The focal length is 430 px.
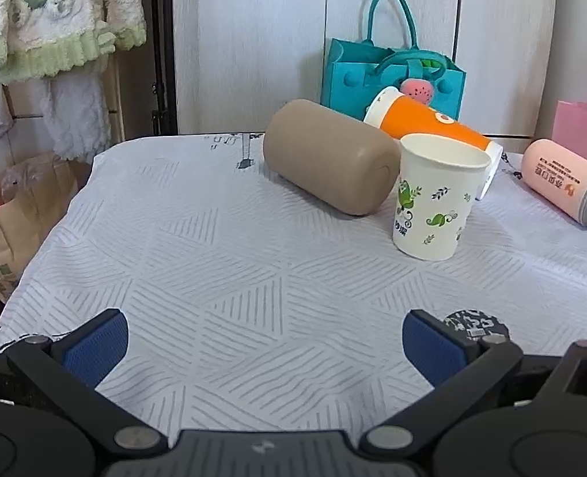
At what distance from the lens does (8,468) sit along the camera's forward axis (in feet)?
0.151

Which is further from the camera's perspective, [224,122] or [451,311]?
[224,122]

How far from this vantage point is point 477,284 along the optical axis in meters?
0.296

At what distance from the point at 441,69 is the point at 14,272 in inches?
40.36

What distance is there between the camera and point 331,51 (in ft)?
2.920

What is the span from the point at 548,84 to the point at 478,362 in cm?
133.9

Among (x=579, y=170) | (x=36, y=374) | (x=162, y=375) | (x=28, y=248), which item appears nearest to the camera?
(x=36, y=374)

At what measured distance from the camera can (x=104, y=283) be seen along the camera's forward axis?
26.8cm

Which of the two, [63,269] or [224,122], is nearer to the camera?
[63,269]

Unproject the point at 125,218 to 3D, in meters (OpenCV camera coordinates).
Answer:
(-0.138, -0.016, 0.335)

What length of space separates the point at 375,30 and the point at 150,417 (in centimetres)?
97.3

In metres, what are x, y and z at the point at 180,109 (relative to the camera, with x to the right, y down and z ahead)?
(-0.266, -0.306, 0.966)

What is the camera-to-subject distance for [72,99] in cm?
86.8

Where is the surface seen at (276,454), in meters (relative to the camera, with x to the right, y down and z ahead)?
(-0.002, 0.032, 0.058)

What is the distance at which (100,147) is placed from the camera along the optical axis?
990 mm

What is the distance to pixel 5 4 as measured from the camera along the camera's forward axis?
1.405 feet

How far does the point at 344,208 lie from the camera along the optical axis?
1.143 feet

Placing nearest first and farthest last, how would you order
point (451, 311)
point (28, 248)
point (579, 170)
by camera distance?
point (451, 311), point (579, 170), point (28, 248)

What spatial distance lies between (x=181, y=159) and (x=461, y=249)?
0.943ft

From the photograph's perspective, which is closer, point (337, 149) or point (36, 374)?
point (36, 374)

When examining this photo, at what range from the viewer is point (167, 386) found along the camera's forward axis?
0.675 feet

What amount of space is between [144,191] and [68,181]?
0.736 meters

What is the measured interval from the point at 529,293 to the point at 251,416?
0.729ft
